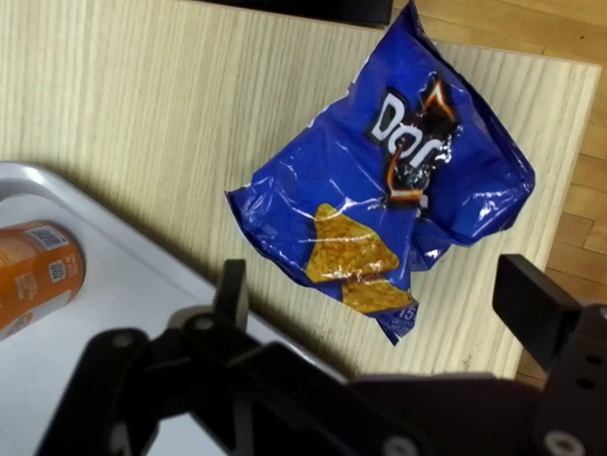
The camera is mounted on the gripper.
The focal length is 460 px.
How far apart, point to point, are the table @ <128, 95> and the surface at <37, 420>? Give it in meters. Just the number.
0.223
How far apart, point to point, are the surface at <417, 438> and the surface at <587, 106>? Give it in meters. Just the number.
0.238
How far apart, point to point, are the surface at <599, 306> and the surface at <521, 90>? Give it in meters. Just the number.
0.162
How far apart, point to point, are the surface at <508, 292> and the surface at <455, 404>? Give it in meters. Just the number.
0.074
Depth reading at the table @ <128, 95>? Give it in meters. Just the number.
0.270
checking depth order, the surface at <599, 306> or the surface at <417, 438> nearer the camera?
surface at <417, 438>
